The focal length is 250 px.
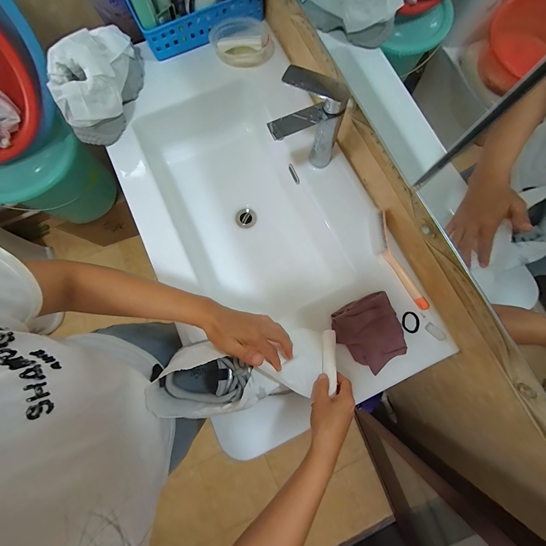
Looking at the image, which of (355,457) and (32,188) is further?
(355,457)

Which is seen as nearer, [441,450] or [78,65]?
[78,65]

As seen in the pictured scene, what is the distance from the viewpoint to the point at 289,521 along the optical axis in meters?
0.303

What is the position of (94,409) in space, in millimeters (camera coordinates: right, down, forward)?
(-177, 135, 250)

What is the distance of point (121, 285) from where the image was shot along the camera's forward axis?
1.171 ft

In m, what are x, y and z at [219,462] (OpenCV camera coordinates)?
(-0.255, 0.908, 1.214)

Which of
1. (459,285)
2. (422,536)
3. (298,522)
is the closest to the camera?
(298,522)

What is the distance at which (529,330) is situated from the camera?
15.44 inches

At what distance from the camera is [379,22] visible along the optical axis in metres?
0.602

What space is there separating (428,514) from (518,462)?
109.2 centimetres

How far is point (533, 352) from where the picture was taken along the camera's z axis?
0.491 metres

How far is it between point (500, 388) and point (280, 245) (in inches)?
21.76

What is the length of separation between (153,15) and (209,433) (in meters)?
1.552

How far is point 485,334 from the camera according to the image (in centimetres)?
42.5

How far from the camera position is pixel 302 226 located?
2.294 ft

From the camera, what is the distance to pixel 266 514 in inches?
12.46

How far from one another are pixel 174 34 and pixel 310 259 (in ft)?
2.085

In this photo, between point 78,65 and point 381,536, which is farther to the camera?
point 381,536

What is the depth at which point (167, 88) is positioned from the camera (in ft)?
2.104

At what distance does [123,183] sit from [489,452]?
1104mm

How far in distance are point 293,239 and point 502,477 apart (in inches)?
28.89

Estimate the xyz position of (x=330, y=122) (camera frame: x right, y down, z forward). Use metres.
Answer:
(0.109, -0.285, 0.477)

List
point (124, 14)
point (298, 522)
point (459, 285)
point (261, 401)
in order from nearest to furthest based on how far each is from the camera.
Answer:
point (298, 522), point (459, 285), point (261, 401), point (124, 14)
